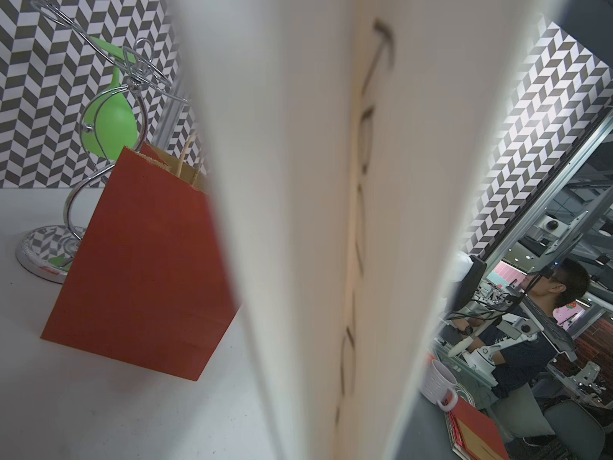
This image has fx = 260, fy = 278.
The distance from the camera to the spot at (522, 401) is 114 cm.
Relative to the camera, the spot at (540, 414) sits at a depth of 112 cm.
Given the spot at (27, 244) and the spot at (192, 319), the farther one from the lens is the spot at (27, 244).
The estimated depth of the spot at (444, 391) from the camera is 70 cm.
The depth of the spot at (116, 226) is 31 cm.
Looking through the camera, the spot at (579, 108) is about 64 cm away.
